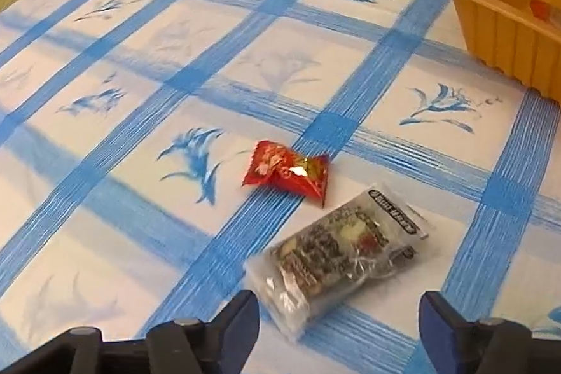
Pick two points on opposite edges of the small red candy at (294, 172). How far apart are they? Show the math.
True size ≈ 4.6 cm
Endpoints: (250, 161), (327, 181)
Size in the image = √((327 - 250)² + (181 - 161)²) = 80 px
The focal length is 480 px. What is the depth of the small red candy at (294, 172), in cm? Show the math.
Distance = focal length × true size / size in the image = 480 × 4.6 / 80 = 27.6 cm
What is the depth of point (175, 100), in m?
0.324
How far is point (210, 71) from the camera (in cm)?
34.3
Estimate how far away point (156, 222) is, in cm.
25.7
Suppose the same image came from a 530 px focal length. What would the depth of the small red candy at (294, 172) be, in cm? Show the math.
Distance = focal length × true size / size in the image = 530 × 4.6 / 80 = 30.5 cm
